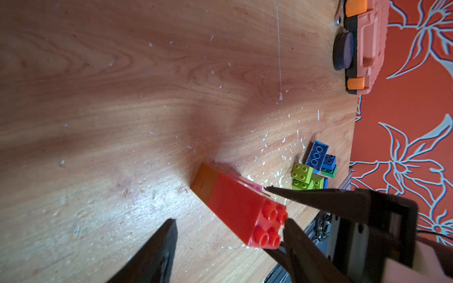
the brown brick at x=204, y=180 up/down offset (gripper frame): down by 2.7 cm
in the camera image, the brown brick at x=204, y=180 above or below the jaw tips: above
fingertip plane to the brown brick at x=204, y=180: 7.0 cm
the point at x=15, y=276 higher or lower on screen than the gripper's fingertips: lower
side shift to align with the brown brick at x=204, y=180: left by 2.6 cm
